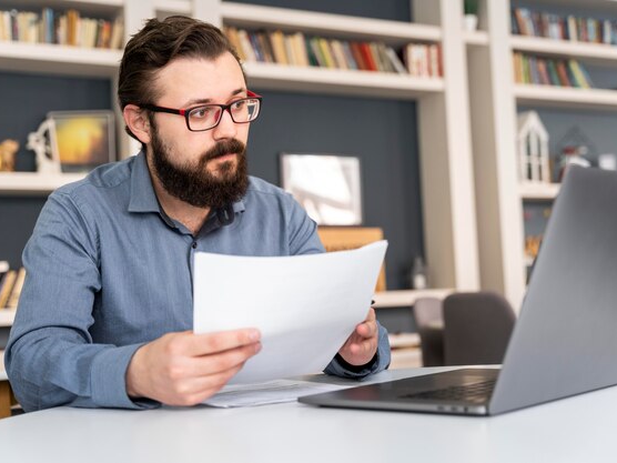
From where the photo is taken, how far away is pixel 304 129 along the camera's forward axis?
5.22 metres

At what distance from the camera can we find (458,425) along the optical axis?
0.95 m

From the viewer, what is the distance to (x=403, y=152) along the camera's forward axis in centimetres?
552

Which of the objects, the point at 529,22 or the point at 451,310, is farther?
the point at 529,22

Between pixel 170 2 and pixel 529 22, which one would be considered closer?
pixel 170 2

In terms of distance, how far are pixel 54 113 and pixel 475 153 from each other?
2.60 m

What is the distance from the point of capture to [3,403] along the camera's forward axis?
89.2 inches

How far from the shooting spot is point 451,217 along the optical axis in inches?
206

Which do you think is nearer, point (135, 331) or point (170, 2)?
point (135, 331)

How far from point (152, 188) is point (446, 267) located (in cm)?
377

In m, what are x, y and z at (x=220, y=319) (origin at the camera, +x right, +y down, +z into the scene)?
(-0.11, 0.11, 1.07)

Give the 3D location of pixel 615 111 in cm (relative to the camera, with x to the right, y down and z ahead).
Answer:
(222, -87, 627)

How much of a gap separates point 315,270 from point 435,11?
4500 millimetres

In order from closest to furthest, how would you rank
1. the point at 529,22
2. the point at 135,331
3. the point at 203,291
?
the point at 203,291 < the point at 135,331 < the point at 529,22

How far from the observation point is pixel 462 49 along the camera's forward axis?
17.3 ft

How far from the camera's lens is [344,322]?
1.25 m

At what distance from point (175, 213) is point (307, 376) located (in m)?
0.47

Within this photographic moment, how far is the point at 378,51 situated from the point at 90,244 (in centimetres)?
388

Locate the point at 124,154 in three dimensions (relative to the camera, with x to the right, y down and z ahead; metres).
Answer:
(-0.95, -0.39, 4.44)

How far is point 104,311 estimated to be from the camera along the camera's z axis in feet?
5.21

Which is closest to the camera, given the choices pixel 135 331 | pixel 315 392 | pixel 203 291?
pixel 203 291

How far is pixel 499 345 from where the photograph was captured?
365 centimetres

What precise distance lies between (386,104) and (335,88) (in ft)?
1.60
